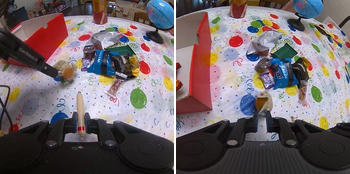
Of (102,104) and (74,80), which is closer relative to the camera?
(102,104)

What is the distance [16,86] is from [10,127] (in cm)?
13.0

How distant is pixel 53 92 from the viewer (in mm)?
230

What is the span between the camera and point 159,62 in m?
0.259

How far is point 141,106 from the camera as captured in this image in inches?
7.57

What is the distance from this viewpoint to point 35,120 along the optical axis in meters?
0.195

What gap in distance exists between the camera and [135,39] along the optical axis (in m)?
0.330

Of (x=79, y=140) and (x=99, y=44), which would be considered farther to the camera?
(x=99, y=44)

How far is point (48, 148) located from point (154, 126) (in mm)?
210

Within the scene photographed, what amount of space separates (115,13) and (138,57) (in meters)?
1.812

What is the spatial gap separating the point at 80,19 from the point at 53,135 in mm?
597

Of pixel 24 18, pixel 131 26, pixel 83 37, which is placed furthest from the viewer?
pixel 24 18

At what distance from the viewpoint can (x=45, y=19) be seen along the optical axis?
1.061 ft

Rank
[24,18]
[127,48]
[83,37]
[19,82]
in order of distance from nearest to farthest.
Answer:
1. [19,82]
2. [127,48]
3. [83,37]
4. [24,18]

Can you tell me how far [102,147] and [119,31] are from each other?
1.449ft

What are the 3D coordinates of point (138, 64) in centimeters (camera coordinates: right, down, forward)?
(13.5, -5.9, 23.0)

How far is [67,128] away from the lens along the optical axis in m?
0.089

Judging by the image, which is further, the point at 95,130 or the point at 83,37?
the point at 83,37

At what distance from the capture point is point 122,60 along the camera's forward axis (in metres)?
0.216

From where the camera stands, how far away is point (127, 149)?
0.046 m

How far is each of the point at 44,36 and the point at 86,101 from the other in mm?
225

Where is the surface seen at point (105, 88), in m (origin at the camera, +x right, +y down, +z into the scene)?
(0.043, 0.003, 0.225)

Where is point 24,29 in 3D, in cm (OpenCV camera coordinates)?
(-32.0, -31.0, 38.5)
